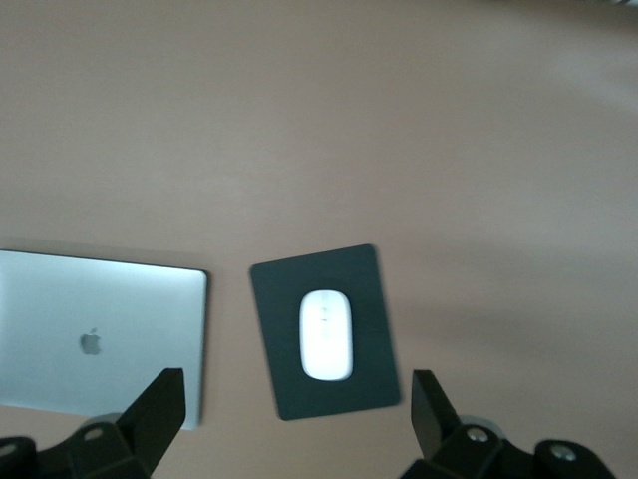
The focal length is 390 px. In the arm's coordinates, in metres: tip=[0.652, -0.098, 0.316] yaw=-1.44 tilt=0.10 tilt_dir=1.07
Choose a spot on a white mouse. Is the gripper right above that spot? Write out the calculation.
White mouse: at (324, 309)
Spot straight below the gripper: (334, 285)
Offset right in the image ~ -0.011 m
Offset up in the image ~ -0.025 m
Image right, in the arm's axes = (cos(yaw), sin(yaw)) = (cos(-1.44), sin(-1.44)) = (0.130, -0.991)
Image up, in the arm's axes = (-sin(yaw), cos(yaw)) = (0.991, 0.130)
Move = offset right * image right + offset up * image up = -0.011 * (0.130, -0.991) + (-0.025) * (0.991, 0.130) = (-0.026, 0.008) m
Goal = tip + move = (0.652, -0.098) + (-0.026, 0.008) = (0.626, -0.090) m
Distance to move = sqrt((-0.026)**2 + 0.008**2) = 0.027 m
Lined up (within 0.02 m)? 0.027 >= 0.02, so no
